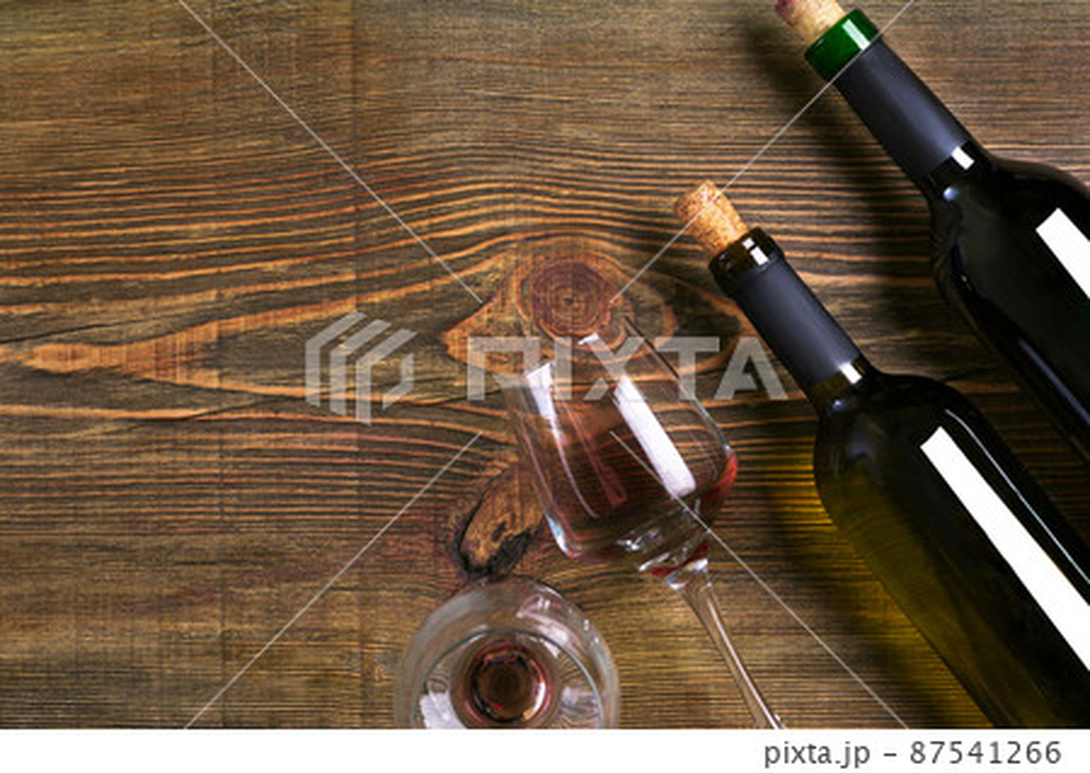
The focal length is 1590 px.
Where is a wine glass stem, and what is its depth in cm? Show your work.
Position in the image: (715, 628)
Edges: (684, 568), (771, 728)
Span in the image = √((771 − 684)² + (728 − 568)²) = 182 px
True span ≈ 8.1 cm
Depth = focal length × true span ÷ span in the image = 1590 × 8.1 ÷ 182 = 70.8 cm
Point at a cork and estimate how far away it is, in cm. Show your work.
Position in the image: (710, 219)
Edges: (689, 192), (732, 243)
Span in the image = √((732 − 689)² + (243 − 192)²) = 67 px
True span ≈ 2.8 cm
Depth = focal length × true span ÷ span in the image = 1590 × 2.8 ÷ 67 = 66.4 cm
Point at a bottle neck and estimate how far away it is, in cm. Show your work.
Position in the image: (790, 318)
Edges: (732, 245), (848, 391)
Span in the image = √((848 − 732)² + (391 − 245)²) = 186 px
True span ≈ 7.5 cm
Depth = focal length × true span ÷ span in the image = 1590 × 7.5 ÷ 186 = 64.1 cm
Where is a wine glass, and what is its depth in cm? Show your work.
Position in the image: (628, 468)
Edges: (555, 338), (773, 725)
Span in the image = √((773 − 555)² + (725 − 338)²) = 444 px
True span ≈ 18.7 cm
Depth = focal length × true span ÷ span in the image = 1590 × 18.7 ÷ 444 = 67.0 cm
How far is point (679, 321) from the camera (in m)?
0.732
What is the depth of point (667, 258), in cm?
73.4
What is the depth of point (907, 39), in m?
0.731
